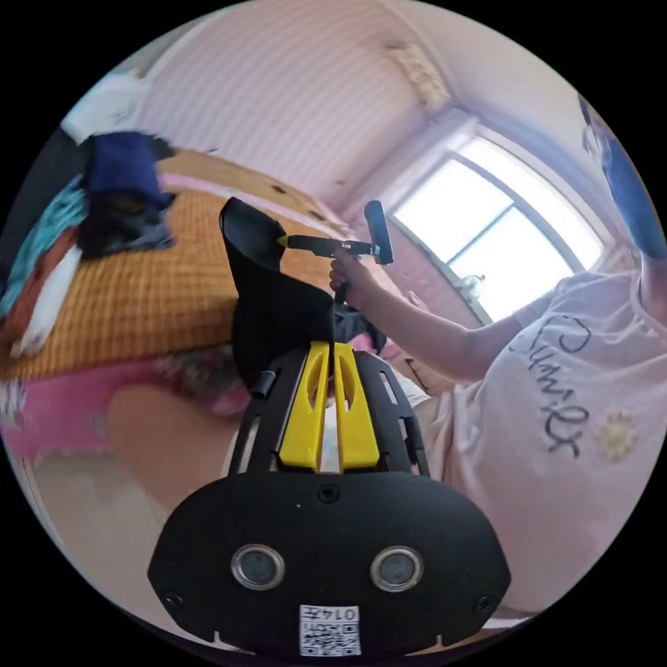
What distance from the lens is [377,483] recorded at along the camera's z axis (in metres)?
0.048

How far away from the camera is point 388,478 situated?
4.9cm

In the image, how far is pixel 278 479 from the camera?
4.9cm
